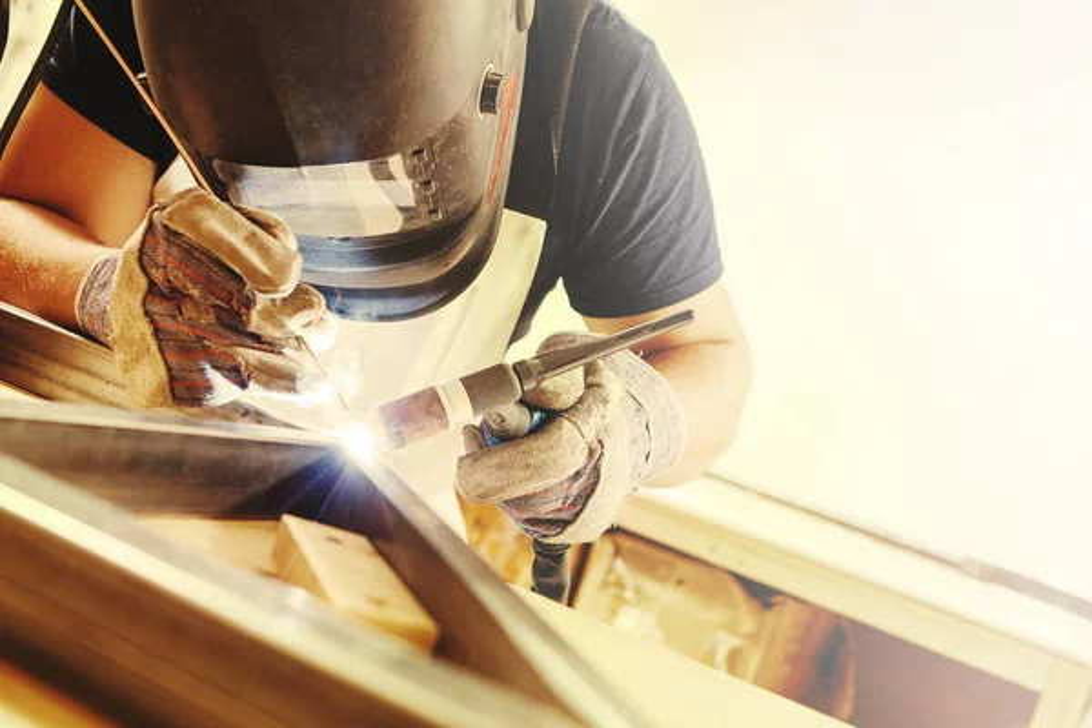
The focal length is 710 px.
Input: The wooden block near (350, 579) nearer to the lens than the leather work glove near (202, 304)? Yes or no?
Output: Yes
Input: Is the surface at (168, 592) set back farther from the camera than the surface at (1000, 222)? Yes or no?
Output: No
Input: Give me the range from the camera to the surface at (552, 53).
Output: 0.703 m
